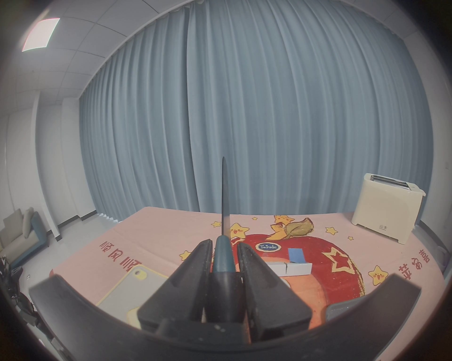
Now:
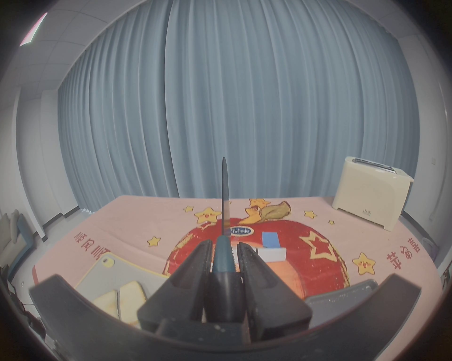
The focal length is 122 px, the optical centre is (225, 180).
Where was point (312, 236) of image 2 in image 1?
[333, 251]
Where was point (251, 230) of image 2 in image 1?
[278, 246]
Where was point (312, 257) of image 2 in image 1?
[333, 271]
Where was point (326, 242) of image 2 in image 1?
[346, 257]
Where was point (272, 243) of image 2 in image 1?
[298, 258]
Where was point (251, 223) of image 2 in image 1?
[277, 239]
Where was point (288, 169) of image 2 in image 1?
[308, 183]
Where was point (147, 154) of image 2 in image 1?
[169, 166]
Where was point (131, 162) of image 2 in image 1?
[153, 173]
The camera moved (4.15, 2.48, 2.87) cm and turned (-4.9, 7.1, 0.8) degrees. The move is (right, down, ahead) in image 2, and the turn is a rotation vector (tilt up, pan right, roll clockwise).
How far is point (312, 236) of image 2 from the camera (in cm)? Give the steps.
Same point in image 1: (333, 251)
Lens distortion: too large to triangulate
Estimated depth ~ 23.8 cm
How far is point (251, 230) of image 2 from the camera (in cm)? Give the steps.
Same point in image 1: (278, 246)
Lens distortion: too large to triangulate
Estimated depth ~ 28.8 cm
